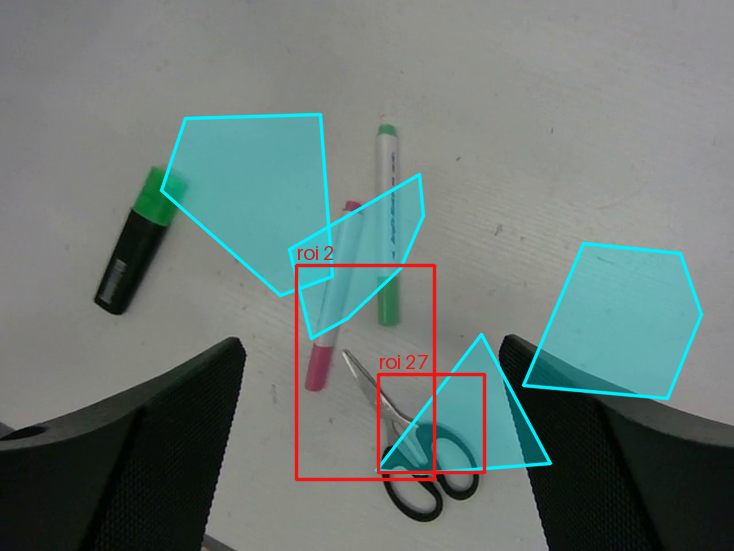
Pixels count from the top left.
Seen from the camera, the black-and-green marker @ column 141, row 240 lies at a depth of 30 centimetres.
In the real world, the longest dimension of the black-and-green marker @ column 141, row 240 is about 11 centimetres.
